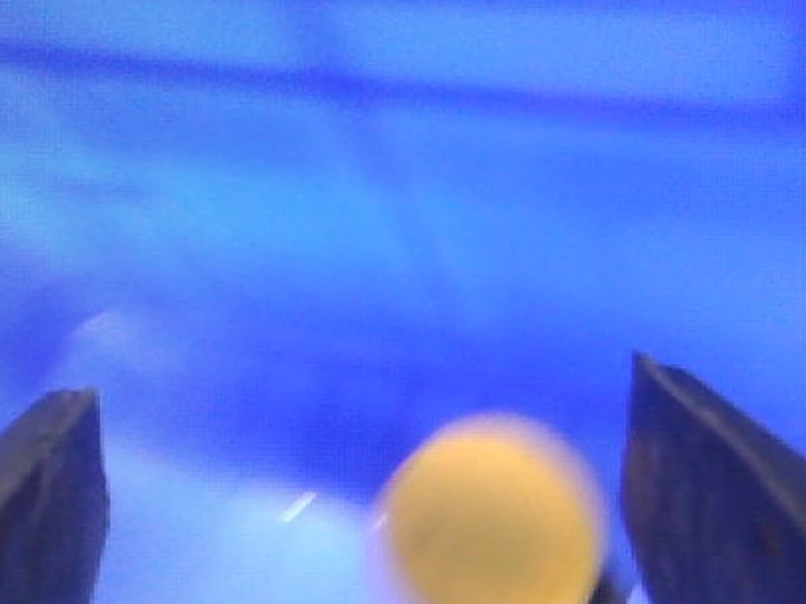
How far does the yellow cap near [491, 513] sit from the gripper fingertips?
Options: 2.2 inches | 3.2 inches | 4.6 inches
2.2 inches
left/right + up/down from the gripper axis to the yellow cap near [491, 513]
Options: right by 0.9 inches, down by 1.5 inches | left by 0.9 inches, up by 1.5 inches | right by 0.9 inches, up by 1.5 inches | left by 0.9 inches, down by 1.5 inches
right by 0.9 inches, down by 1.5 inches
